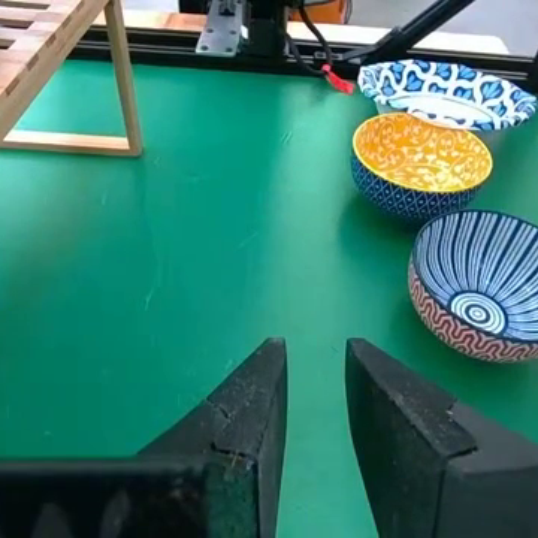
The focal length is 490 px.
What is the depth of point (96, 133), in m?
0.500
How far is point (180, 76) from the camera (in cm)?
59.2
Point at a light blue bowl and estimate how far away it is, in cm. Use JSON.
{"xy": [453, 96], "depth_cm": 57.6}
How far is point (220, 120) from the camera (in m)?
0.533
